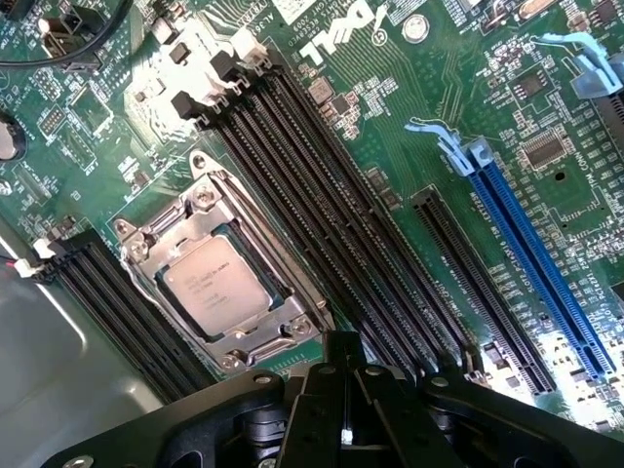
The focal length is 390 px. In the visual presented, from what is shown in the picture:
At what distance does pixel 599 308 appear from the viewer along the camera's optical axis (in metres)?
0.138

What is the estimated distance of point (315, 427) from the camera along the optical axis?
0.080 metres

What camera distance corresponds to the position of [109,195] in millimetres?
178

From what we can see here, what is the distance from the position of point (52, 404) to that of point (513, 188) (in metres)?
0.223

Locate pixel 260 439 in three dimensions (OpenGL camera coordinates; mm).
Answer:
(-14, -54, -102)

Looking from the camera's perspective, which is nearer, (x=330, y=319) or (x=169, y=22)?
(x=169, y=22)

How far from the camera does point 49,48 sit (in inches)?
5.63

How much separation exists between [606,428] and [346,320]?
0.372 feet

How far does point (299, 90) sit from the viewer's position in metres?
0.134

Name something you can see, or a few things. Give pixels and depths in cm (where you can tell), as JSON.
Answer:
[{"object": "green motherboard", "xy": [410, 118]}, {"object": "cpu", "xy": [216, 283], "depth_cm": 17.0}]

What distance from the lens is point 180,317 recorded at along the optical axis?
0.187m

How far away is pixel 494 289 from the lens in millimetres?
140

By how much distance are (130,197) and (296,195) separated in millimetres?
82

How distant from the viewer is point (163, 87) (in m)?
0.152

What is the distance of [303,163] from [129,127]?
0.260 feet

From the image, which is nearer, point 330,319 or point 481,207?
point 481,207

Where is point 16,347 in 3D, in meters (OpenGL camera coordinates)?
(-0.142, -0.052, -0.182)

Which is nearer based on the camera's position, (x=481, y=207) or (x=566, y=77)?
(x=566, y=77)
